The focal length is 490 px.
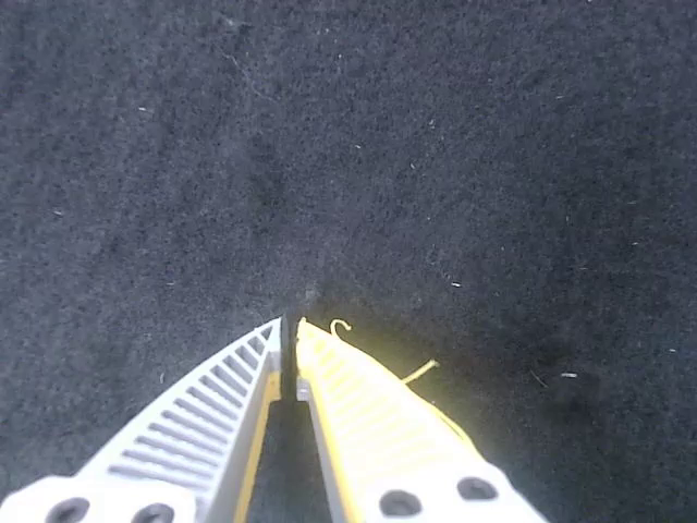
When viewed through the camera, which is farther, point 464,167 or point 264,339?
point 464,167

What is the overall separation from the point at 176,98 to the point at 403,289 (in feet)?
0.261

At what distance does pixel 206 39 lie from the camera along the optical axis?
134mm

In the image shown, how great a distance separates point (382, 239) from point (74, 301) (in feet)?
0.270

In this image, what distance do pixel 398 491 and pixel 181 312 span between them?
8.0 centimetres

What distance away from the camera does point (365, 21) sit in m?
0.137

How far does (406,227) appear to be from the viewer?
13.5 cm

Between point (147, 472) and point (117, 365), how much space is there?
62 millimetres

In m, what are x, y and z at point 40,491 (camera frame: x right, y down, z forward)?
(-0.039, 0.032, 0.066)

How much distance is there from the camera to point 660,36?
0.143 meters

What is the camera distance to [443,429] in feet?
0.272

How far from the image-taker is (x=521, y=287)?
0.136 metres

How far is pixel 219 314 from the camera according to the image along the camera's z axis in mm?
131

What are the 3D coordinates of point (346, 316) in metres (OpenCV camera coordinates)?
(0.003, 0.017, 0.133)

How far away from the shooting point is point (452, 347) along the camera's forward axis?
5.28 inches

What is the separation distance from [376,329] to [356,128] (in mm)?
55

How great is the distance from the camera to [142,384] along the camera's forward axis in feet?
0.422

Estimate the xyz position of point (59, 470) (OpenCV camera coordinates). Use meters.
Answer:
(-0.071, 0.055, 0.127)
